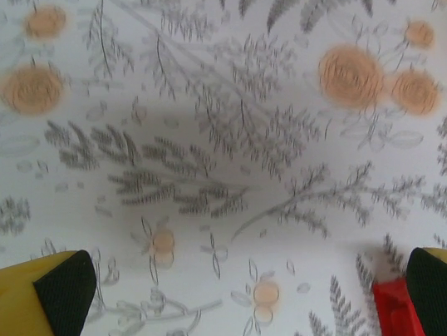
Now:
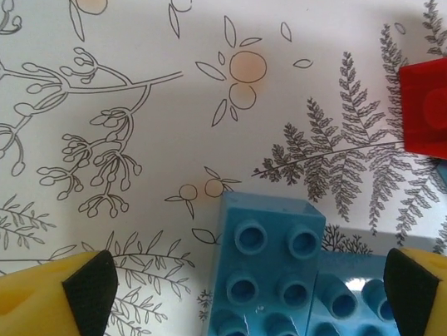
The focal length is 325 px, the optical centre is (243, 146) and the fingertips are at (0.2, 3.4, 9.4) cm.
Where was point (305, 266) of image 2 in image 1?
out of view
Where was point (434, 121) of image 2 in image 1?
[399, 333]
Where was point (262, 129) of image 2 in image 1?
out of view
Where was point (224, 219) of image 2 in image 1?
out of view
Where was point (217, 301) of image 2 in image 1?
out of view
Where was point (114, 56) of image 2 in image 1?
[177, 293]
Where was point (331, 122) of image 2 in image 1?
[327, 329]
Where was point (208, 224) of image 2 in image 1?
out of view
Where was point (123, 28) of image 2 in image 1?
[183, 273]
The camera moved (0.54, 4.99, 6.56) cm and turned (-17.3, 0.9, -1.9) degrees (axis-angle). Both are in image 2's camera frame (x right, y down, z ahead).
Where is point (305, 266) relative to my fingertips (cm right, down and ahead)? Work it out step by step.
Same point in image 1: out of view, so can't triangulate
Depth by eye ≈ 10.1 cm
Right of the camera = (x − centre x) × depth / focal length = (305 − 243) × 10.1 / 325 = 1.9 cm
Down from the camera = (y − centre y) × depth / focal length = (266 − 146) × 10.1 / 325 = 3.7 cm
Offset = (right, down, depth) − fingertips = (1.9, 3.7, 10.1) − (0.2, 3.4, 9.4) = (1.7, 0.3, 0.7) cm
Between the fingers? maybe
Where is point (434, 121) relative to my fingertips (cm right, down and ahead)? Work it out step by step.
Same point in image 1: (399, 333)
Lens distortion: small
Corrected for the turn = (399, 333) rotated by (17.3, -0.9, 1.9) degrees = (372, 222)
Parallax in y = 222 − 121 = 101 px
Pixels from centre = 222 − 146 = 76 px
Depth = (focal length × move down − pixels from centre × move ahead) / parallax = (325 × 4.99 − 76 × 6.56) / 101 = (1621.75 − 498.56) / 101 = 1123.19 / 101 = 11.1 cm
Right of the camera = (x − centre x) × depth / focal length = (434 − 243) × 11.1 / 325 = 6.5 cm
Down from the camera = (y − centre y) × depth / focal length = (121 − 146) × 11.1 / 325 = -0.9 cm
Offset = (right, down, depth) − fingertips = (6.5, -0.9, 11.1) − (0.2, 3.4, 9.4) = (6.3, -4.3, 1.7) cm
Between the fingers? no
